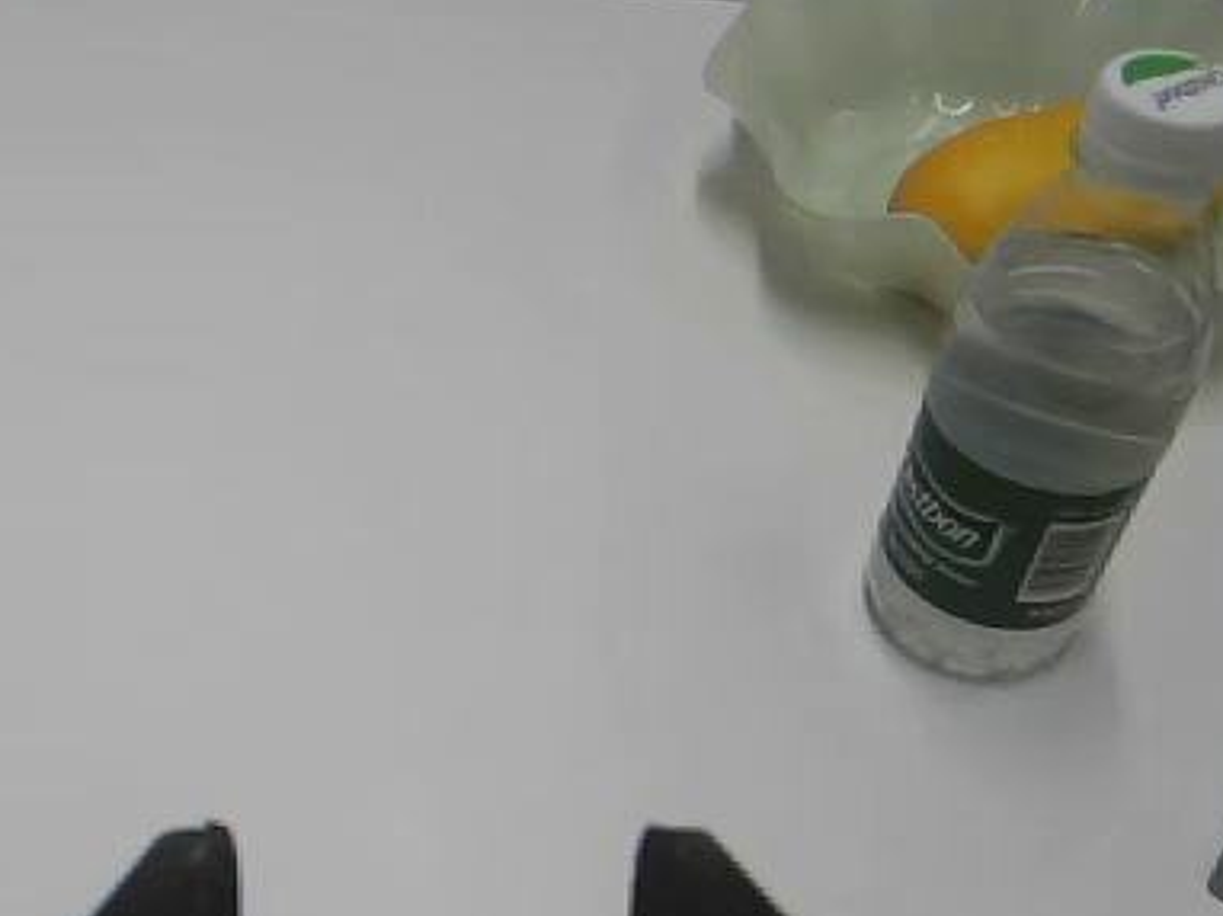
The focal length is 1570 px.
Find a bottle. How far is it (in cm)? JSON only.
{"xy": [1074, 357], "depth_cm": 36.3}
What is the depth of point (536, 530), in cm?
47.8
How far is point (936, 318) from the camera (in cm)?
54.6
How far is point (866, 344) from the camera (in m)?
0.54
